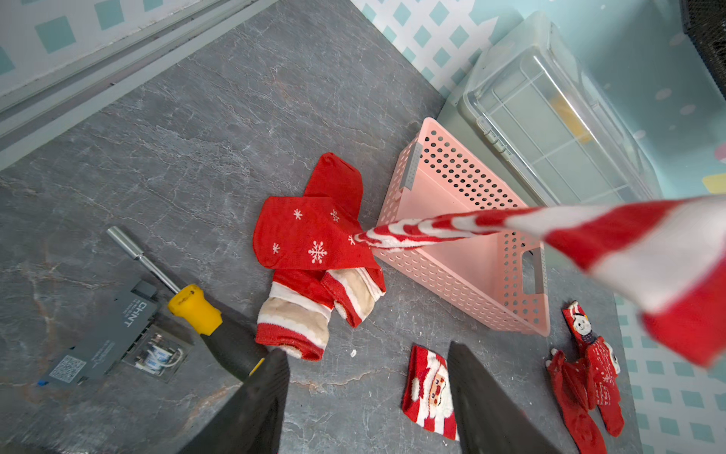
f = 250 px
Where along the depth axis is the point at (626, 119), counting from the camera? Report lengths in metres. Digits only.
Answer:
0.543
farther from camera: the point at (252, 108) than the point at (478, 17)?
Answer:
No
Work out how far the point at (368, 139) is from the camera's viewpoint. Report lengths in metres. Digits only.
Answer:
0.420
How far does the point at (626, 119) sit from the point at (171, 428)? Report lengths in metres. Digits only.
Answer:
0.866
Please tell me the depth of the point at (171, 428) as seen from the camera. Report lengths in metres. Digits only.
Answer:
0.198
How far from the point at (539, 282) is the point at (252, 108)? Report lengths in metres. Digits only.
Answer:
0.492
